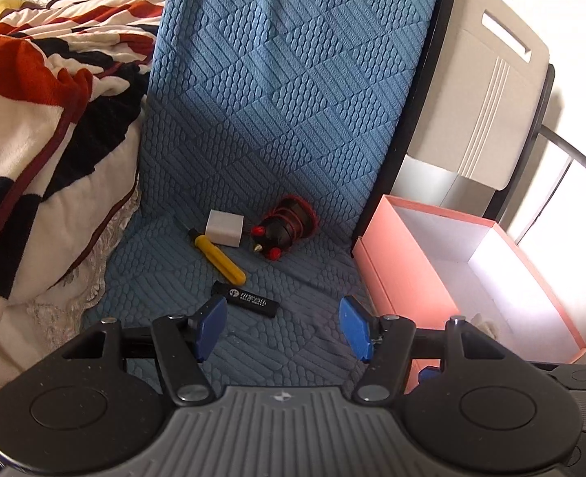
Q1. Find the distance between point 235,362 and the camera. A rough figure will do.
A1. Around 30 centimeters

Q2. distance camera point 543,219
A rough figure will do.
A2. Around 53 centimeters

Q3. Quick one: depth of point 124,27? A rough figure will do.
A3. Around 51 centimeters

Q4. Point 473,174 or point 182,121, which one's closer?
A4. Point 182,121

Q5. Give me the range from the camera to point 116,234. A rough figure will do.
A5. Around 36 centimeters

Q6. Say how far point 235,362 is from point 182,121. A rough figure will do.
A6. Around 32 centimeters

Q7. Let me know the depth of point 198,266. A rough figure will do.
A7. Around 39 centimeters

Q8. How long would a straight line from point 198,266 to point 473,174 be? A rough figure will do.
A8. Around 50 centimeters

